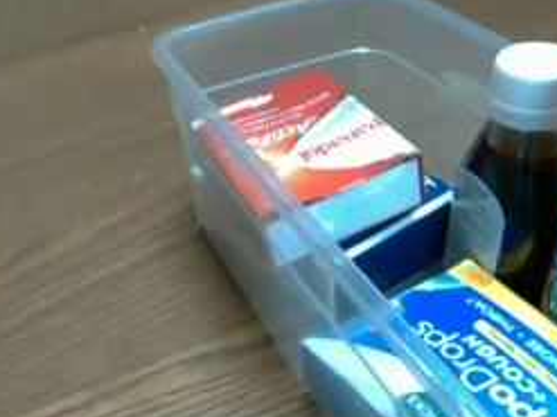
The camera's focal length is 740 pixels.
farther of the spot at (434, 48) and the spot at (269, 273): spot at (434, 48)
z offset the spot at (59, 206) from the spot at (188, 375) (cm): 10.7
the spot at (343, 377) depth (cm): 25.8
estimated depth of the spot at (323, 366) (cm): 27.1
distance camera to the spot at (452, 197) (cm): 31.3
Distance (the spot at (269, 273), the spot at (452, 197)) (cm): 8.2
